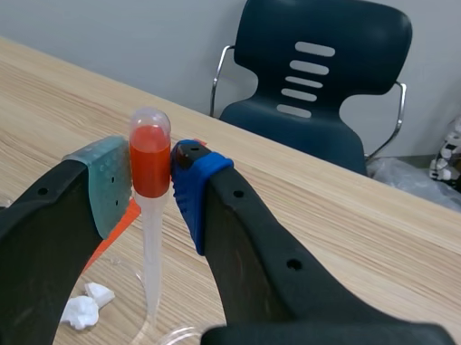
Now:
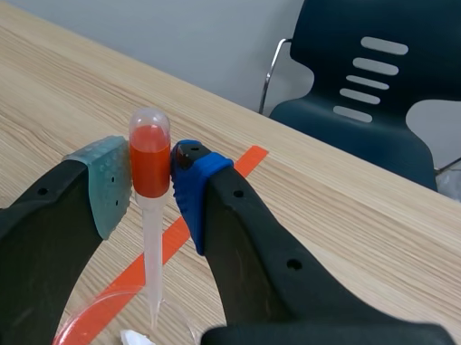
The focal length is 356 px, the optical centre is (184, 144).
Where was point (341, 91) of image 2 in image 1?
[283, 91]
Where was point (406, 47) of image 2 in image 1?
[333, 50]
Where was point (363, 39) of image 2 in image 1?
[297, 44]
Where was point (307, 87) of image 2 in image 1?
[252, 89]
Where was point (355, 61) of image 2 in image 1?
[292, 63]
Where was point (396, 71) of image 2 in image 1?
[327, 71]
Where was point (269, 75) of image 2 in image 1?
[216, 79]
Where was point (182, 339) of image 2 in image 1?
[134, 287]
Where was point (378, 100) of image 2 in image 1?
[314, 98]
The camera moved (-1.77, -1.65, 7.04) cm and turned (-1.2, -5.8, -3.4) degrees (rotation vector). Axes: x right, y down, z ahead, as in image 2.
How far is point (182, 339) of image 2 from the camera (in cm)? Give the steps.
Same point in image 1: (134, 287)
Lens distortion: small
Without the rotation = (134, 287) rotated by (1.2, 5.8, 3.4) degrees = (163, 275)
Shift in y = 275 − 339 = -64 px
Pixels from centre = 275 − 144 = 131 px
Depth = (focal length × move down − pixels from centre × move ahead) ÷ shift = (356 × (-1.65) − 131 × 7.04) ÷ (-64) = (-587.4 − 922.24) ÷ (-64) = -1509.64 ÷ (-64) = 23.6 cm
